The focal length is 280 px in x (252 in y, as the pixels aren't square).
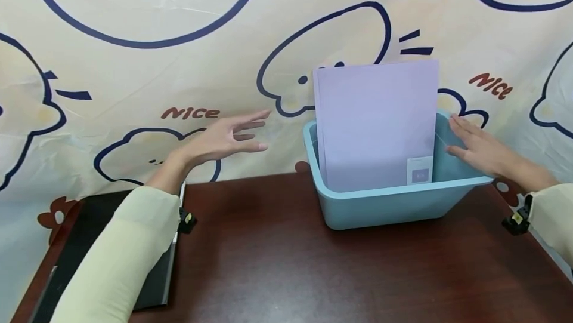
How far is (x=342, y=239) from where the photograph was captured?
58.6 centimetres

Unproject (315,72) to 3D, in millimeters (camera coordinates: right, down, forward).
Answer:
(59, -198, 571)

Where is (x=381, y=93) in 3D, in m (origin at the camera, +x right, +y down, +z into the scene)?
(0.196, -0.155, 0.580)

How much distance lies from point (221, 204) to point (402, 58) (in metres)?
0.523

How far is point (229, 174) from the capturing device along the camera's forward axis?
0.710 m

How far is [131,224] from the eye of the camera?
36.6 centimetres

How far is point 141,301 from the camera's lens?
1.607ft

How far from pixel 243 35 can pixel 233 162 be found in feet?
1.141

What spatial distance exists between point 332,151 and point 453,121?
10.08 inches

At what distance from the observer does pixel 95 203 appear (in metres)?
0.683

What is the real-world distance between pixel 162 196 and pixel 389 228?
1.485 feet

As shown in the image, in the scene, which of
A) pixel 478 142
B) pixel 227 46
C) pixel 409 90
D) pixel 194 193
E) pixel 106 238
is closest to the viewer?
pixel 106 238

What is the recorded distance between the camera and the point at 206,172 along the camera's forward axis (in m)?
0.707

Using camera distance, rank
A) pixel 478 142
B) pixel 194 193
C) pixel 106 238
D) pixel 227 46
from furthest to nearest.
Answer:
pixel 194 193
pixel 478 142
pixel 227 46
pixel 106 238

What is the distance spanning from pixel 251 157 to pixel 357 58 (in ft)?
1.122

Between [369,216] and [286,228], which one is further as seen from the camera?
[286,228]

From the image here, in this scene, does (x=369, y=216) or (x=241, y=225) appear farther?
(x=241, y=225)

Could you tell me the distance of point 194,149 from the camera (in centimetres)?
44.1

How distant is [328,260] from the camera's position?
553 mm

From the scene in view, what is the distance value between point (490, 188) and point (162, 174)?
2.290 feet

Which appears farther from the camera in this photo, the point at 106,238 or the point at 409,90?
the point at 409,90

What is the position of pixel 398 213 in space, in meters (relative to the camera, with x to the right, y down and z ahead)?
(0.221, 0.114, 0.553)

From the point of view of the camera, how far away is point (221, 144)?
450 mm
